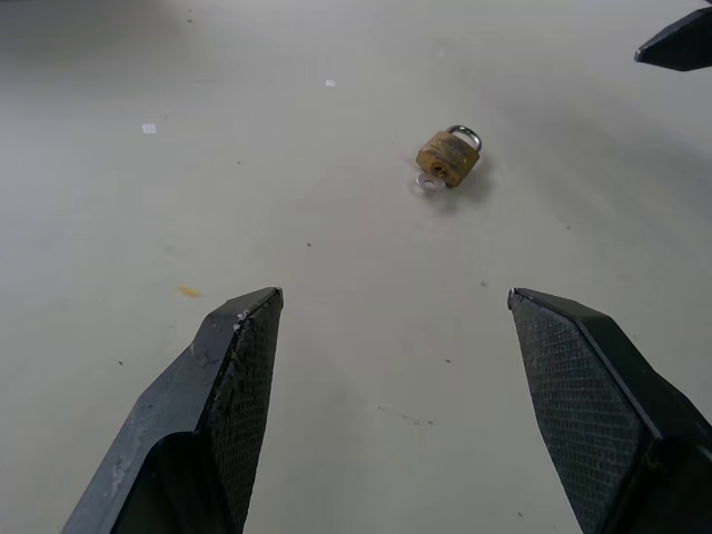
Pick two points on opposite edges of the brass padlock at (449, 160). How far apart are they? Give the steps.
Physical size: about 2.4 cm
Edge pixels: (429, 141), (465, 176)
Apparent size = sqrt((465 - 429)^2 + (176 - 141)^2) = 50 px
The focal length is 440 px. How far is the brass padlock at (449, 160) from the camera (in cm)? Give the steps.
Depth = focal length * physical size / apparent size = 440 * 2.4 / 50 = 21.1 cm
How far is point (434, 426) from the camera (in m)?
0.120
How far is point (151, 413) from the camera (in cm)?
6.1
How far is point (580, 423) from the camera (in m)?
0.072
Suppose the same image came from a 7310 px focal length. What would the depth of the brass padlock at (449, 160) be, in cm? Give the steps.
Depth = focal length * physical size / apparent size = 7310 * 2.4 / 50 = 350.9 cm
